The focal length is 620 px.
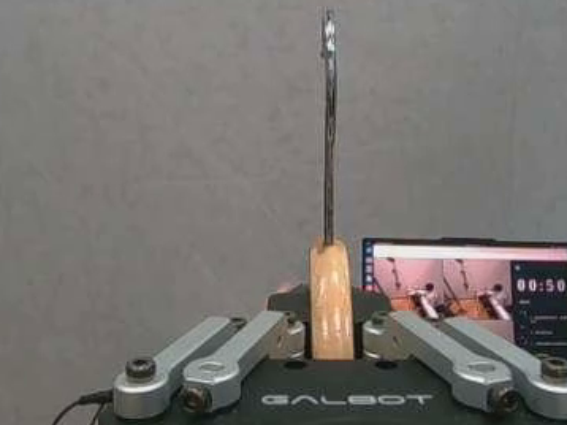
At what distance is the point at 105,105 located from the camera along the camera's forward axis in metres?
1.13

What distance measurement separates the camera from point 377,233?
1.15 m

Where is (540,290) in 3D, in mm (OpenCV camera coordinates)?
(410, 124, 988)

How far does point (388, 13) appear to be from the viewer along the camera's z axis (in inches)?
43.33

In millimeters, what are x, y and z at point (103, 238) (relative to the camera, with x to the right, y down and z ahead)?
(-330, 47, 1157)

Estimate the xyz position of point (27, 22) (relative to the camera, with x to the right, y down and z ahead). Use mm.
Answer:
(-466, -346, 1111)

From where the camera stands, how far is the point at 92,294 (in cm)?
116.9

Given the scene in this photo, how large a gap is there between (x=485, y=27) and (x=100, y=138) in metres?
0.73

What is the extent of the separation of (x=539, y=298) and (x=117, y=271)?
0.73m

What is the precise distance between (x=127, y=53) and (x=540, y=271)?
0.81m

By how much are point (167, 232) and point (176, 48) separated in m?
0.34

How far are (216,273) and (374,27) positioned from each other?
53.6 cm

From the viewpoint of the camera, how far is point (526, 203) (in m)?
1.14

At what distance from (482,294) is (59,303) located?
753 mm

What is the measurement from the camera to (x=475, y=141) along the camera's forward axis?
1.13m

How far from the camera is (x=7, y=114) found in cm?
113.1

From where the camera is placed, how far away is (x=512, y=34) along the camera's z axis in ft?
3.61

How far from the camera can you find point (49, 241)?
1.16m
